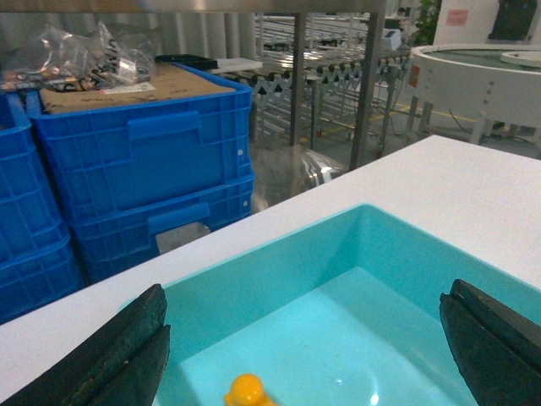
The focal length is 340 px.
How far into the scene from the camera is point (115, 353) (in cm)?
7.4

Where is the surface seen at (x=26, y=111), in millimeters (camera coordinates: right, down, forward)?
(-333, -133, 453)

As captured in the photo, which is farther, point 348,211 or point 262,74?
point 262,74

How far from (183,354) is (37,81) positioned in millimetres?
526

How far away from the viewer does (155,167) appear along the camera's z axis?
1.732 ft

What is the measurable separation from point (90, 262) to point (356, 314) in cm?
41.3

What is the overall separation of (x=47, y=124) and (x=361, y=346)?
0.458 m

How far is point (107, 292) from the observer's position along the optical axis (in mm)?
448

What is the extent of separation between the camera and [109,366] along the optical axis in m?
0.072

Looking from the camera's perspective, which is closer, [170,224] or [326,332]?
[326,332]

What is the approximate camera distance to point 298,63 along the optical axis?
1428 mm

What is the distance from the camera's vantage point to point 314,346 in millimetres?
365

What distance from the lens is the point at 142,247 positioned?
0.571 meters

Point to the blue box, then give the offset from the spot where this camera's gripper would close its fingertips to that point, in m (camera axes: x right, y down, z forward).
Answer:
(279, 271), offset (-0.007, 0.044, 0.283)

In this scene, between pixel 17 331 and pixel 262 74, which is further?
pixel 262 74

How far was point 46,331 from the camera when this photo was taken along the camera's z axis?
15.46 inches

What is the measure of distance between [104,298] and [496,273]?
17.67 inches

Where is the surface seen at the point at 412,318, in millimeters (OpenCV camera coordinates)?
(156, 124, 396)

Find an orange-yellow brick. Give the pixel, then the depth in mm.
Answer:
(248, 391), 266 mm
